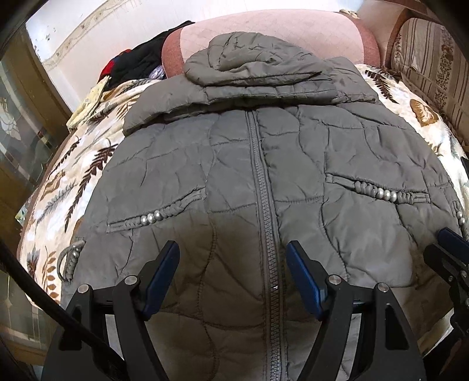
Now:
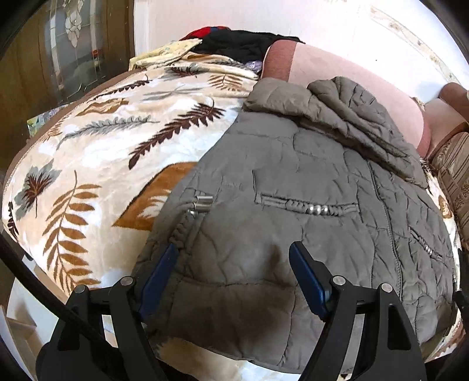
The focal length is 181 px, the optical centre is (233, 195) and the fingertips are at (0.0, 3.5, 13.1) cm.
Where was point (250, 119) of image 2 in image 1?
[120, 148]
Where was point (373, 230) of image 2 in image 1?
[223, 215]
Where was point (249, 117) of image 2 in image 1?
[121, 146]
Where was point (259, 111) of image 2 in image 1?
[132, 132]
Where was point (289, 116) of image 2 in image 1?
[152, 121]
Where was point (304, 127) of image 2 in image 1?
[169, 122]
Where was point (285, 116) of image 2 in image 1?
[149, 123]
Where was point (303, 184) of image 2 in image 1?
[140, 196]
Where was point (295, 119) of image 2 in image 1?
[160, 119]
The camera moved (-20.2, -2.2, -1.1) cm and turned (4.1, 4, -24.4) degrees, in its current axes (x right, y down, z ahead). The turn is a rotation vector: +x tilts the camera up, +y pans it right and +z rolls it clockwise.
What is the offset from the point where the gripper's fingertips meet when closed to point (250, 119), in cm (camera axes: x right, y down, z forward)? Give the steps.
Match in image 1: (120, 148)
Lens distortion: too large to triangulate
Estimated depth ≈ 28.0 cm
Right of the camera ≈ 2.8 cm
Down from the camera ≈ -12.7 cm
From the fingertips = (right, down, depth) − fingertips = (2.8, -12.7, 28.0) − (0.0, 3.5, 13.1) = (2.8, -16.2, 14.9) cm
Would closing now pinch that exact spot? no
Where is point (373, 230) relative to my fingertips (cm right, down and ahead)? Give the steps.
Match in image 1: (223, 215)
Lens distortion: too large to triangulate
Estimated depth ≈ 16.8 cm
Right of the camera ≈ 17.1 cm
Down from the camera ≈ 4.2 cm
From the fingertips = (right, down, depth) − fingertips = (17.1, 4.2, 16.8) − (0.0, 3.5, 13.1) = (17.1, 0.7, 3.7) cm
Would closing now pinch that exact spot? no
